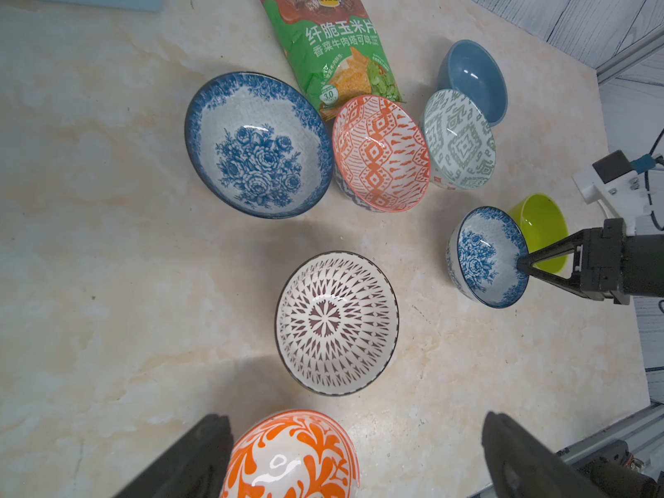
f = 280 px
Query: In terms of distance to the camera, which is greater: the surface at (245,427) or the surface at (455,252)?
Result: Probably the surface at (455,252).
Query: Find the distance between the surface at (155,301) and the camera.
Result: It's about 237 millimeters away.
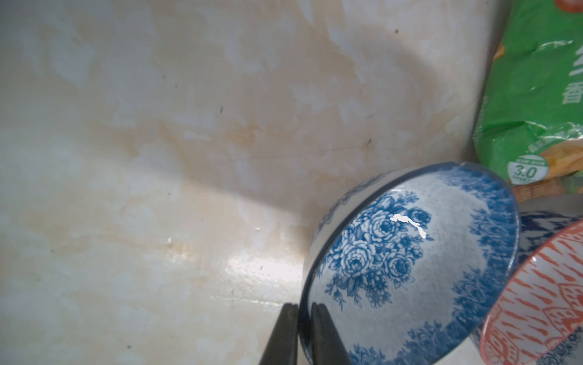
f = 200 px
Query: In terms of distance to the camera, which is greater: the surface at (239,16) or the surface at (417,244)?
Result: Probably the surface at (417,244).
Query: Find the distance between the surface at (534,93) and the camera.
Result: It's about 111 millimeters away.
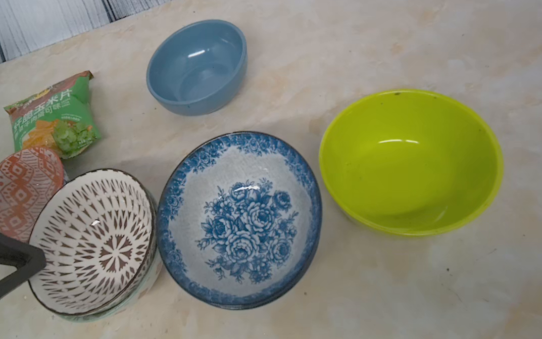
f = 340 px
Query: In terms of distance to the camera, which is greater: the surface at (23,168) or the surface at (168,323)?
Result: Probably the surface at (23,168).
Query: Find the distance between the surface at (246,103) and the camera.
Result: It's about 366 millimeters away.
